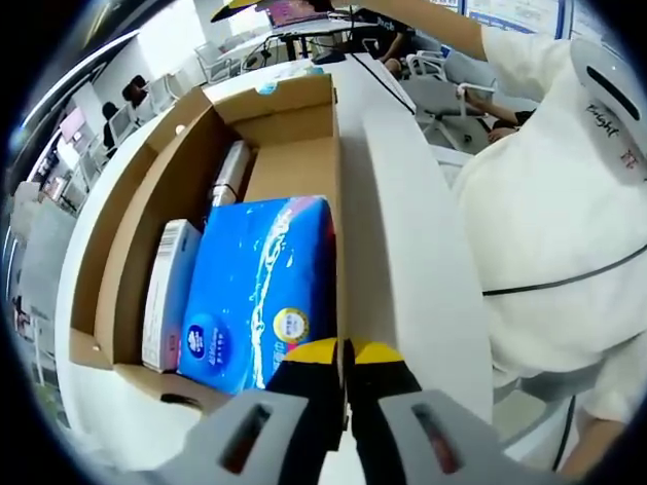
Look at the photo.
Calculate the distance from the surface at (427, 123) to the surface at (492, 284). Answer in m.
~1.384 metres

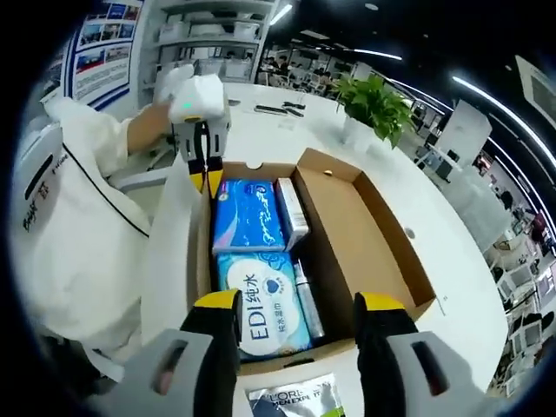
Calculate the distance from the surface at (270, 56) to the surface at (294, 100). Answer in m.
~4.762 metres

